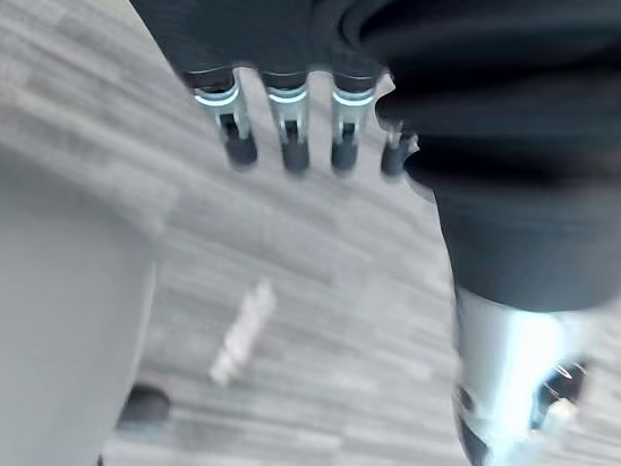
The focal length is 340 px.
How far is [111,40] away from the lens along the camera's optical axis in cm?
57.4

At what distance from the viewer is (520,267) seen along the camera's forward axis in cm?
8.3

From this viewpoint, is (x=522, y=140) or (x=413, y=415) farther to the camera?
(x=413, y=415)

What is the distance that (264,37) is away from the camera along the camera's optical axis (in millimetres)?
120

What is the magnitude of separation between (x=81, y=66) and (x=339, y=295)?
62.4 centimetres

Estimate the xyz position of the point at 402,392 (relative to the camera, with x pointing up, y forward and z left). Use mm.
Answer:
(-403, 857, -233)

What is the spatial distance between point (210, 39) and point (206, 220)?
0.533 meters

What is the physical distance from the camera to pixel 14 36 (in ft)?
1.733

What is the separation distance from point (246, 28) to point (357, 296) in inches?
27.99

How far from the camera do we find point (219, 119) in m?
0.183

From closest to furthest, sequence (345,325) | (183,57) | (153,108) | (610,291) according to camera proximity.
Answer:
(610,291) < (183,57) < (153,108) < (345,325)

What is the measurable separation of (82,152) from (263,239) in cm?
32.9

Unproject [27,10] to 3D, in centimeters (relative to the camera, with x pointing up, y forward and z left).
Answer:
(33.5, 53.3, 42.6)

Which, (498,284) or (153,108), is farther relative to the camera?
(153,108)

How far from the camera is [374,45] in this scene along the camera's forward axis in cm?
7.3

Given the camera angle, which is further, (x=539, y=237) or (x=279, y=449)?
(x=279, y=449)

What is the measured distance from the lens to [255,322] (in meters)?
0.697

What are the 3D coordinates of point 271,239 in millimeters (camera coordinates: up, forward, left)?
(-14, 696, 79)

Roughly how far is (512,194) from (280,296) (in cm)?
66.6

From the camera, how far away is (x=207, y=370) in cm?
66.7

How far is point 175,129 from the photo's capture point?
0.611 meters

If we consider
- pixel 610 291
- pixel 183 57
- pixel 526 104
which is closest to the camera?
pixel 526 104

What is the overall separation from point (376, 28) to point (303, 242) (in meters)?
0.658
